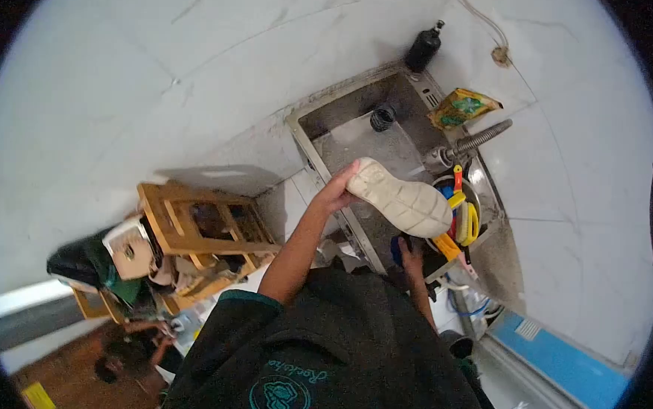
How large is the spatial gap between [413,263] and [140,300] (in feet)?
2.652

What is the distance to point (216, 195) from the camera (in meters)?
0.774

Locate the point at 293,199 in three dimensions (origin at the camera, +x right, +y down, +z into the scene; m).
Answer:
(-0.189, -0.028, 1.314)

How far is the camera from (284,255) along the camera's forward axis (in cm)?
41.8

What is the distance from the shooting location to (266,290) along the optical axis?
0.381m

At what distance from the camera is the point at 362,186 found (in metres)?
0.469

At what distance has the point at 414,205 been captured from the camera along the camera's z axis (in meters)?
0.410

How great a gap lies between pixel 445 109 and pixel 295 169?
89.2 cm

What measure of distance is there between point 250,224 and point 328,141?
2.178 ft

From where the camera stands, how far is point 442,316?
1293 mm

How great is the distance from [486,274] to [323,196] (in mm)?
863

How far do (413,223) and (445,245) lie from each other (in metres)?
0.150

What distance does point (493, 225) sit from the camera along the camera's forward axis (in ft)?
2.089

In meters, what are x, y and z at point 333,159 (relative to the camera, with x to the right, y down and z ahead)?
(0.023, -0.154, 0.768)

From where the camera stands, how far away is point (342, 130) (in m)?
0.767

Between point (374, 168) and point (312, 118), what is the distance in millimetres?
302

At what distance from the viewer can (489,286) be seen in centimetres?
83.7

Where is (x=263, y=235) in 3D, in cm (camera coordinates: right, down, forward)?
(-35.2, 17.4, 124.1)
